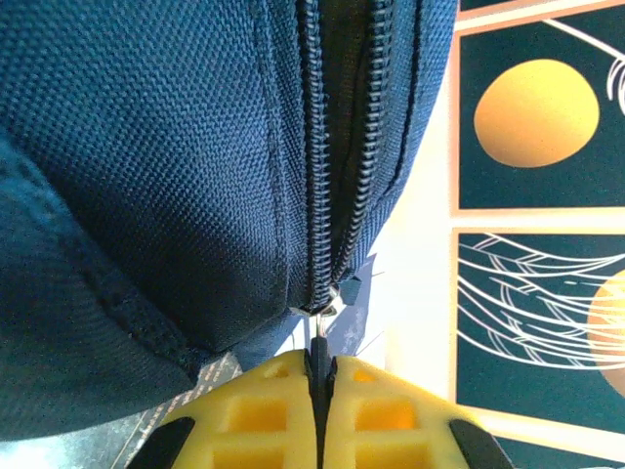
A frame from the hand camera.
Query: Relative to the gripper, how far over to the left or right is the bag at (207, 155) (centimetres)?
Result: 2.1 centimetres to the left
